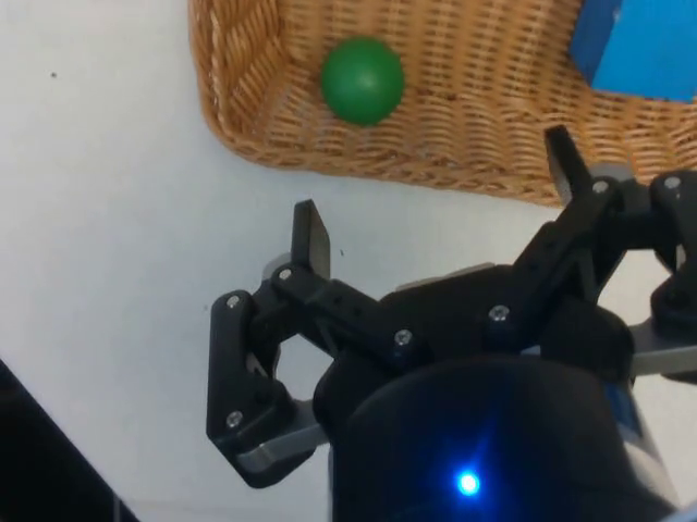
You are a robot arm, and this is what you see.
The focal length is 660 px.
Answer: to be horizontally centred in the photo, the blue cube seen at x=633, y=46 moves left.
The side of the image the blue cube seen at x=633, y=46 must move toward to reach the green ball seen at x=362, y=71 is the left.
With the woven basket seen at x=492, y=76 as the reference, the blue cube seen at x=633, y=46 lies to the right in the picture.
